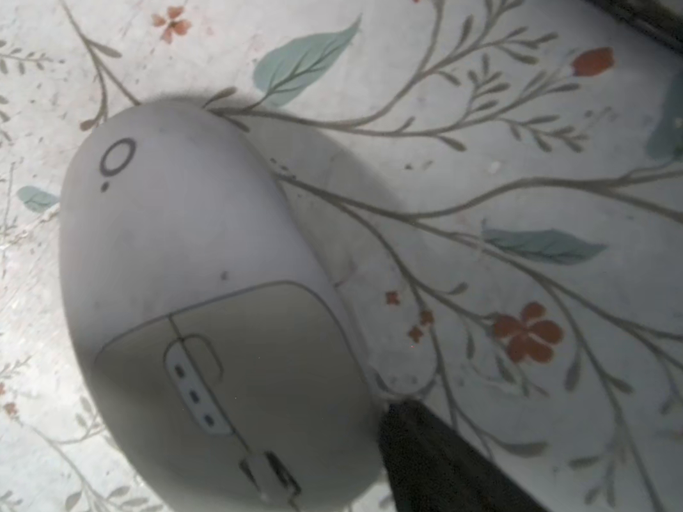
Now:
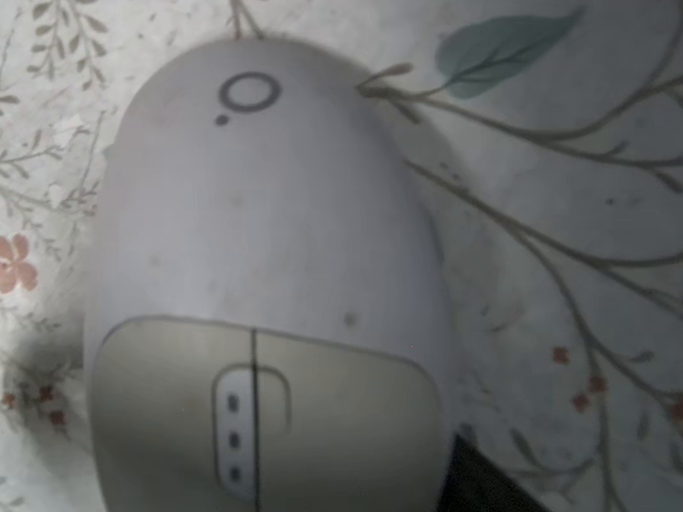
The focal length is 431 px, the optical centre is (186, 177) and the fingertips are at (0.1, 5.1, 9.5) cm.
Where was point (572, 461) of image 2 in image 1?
[417, 384]
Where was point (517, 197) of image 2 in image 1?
[334, 176]
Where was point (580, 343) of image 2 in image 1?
[406, 285]
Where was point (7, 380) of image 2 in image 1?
out of view
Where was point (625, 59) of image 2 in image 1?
[399, 53]
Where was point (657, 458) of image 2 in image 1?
[487, 372]
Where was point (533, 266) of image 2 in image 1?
[357, 228]
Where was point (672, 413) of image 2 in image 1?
[492, 332]
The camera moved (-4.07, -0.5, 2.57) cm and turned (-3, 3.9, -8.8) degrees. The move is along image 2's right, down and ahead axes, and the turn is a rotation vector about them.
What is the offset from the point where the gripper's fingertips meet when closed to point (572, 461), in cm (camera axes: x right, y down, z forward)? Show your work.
Same point in image 1: (417, 384)
Lens distortion: small
Corrected for the turn = (417, 384) rotated by (3, -3.9, 8.8) degrees = (345, 380)
Disparity in x = 345 - 572 = -227 px
Pixels from centre = 345 - 186 = 159 px
Depth = (focal length * move right - pixels from centre * move ahead) / disparity = (431 * (-4.07) - 159 * 2.57) / (-227) = (-1754.17 - 408.63) / (-227) = -2162.8 / (-227) = 9.5 cm
Right of the camera: about 8.6 cm
Down from the camera: about 5.9 cm
Offset = (right, down, depth) - fingertips = (8.6, 5.9, 9.5) - (0.1, 5.1, 9.5) = (8.5, 0.8, 0.0) cm
Between the fingers? no
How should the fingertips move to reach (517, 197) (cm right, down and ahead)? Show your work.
Same point in image 1: (334, 176)
Lens distortion: small
Corrected for the turn = (334, 176) rotated by (3, -3.9, 8.8) degrees = (302, 174)
Disparity in x = 302 - 517 = -215 px
Pixels from centre = 302 - 186 = 116 px
Depth = (focal length * move right - pixels from centre * move ahead) / disparity = (431 * (-4.07) - 116 * 2.57) / (-215) = (-1754.17 - 298.12) / (-215) = -2052.29 / (-215) = 9.5 cm
Right of the camera = (x - centre x) * depth / focal length = (517 - 186) * 9.5 / 431 = 7.3 cm
Down from the camera = (y - centre y) * depth / focal length = (197 - 177) * 9.5 / 431 = 0.4 cm
Offset = (right, down, depth) - fingertips = (7.3, 0.4, 9.5) - (0.1, 5.1, 9.5) = (7.2, -4.7, 0.0) cm
Between the fingers? no
